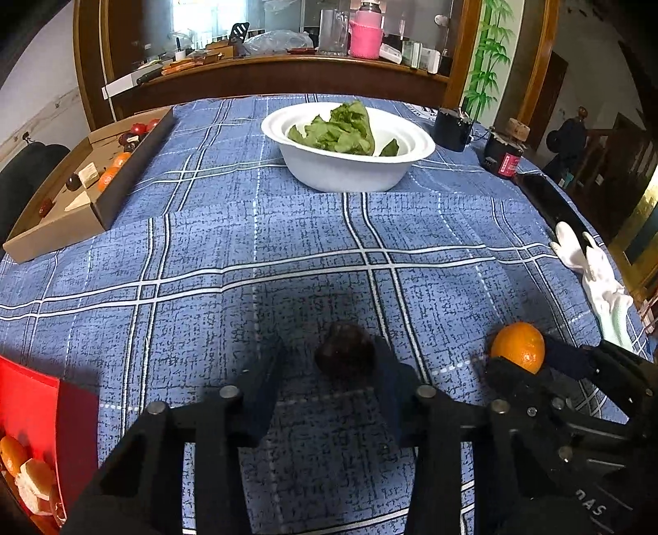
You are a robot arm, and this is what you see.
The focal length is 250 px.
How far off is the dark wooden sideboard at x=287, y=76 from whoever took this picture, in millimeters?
502
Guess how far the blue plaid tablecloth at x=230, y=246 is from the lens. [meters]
0.165
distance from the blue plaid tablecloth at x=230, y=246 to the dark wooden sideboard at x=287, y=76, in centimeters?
60.5
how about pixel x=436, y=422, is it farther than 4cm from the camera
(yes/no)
yes
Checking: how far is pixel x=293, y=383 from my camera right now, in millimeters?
116
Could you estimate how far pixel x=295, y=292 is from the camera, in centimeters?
14.6
